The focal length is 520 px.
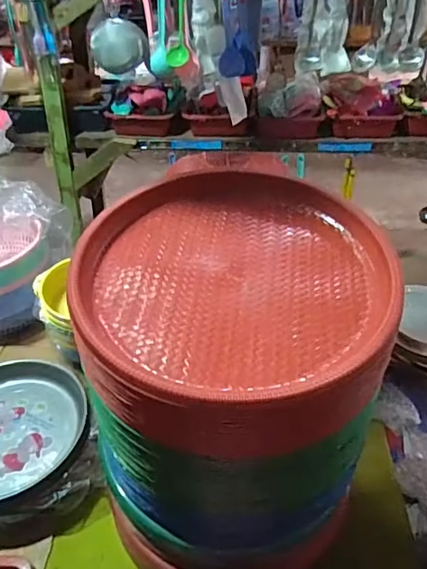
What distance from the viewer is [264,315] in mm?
599

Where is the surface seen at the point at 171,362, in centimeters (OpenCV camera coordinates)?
(-4.5, 8.2, 55.3)

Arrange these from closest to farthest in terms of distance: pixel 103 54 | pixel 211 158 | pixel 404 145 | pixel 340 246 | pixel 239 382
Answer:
1. pixel 239 382
2. pixel 340 246
3. pixel 211 158
4. pixel 103 54
5. pixel 404 145

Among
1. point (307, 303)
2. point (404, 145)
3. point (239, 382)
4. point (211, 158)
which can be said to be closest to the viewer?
point (239, 382)

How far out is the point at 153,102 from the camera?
5.768 feet

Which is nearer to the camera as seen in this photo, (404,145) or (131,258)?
(131,258)

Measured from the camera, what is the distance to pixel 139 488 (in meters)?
0.681

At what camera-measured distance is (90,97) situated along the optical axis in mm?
1686

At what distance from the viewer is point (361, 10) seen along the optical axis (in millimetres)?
1668

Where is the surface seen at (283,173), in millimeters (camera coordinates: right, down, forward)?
(156, -246, 1140)

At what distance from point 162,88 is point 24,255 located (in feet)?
3.012

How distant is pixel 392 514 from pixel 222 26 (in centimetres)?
126.7

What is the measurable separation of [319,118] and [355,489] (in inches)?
44.98

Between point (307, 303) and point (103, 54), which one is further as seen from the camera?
point (103, 54)

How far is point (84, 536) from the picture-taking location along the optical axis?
2.910ft

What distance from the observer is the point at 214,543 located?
718mm

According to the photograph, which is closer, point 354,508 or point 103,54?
point 354,508

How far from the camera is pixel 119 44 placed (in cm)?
147.4

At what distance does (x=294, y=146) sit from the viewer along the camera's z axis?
1.719 metres

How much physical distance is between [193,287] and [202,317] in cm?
5.4

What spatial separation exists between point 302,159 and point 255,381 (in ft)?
4.365

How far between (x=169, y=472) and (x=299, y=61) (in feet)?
4.192

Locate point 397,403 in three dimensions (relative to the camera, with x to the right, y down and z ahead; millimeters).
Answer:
(367, 235, 1061)
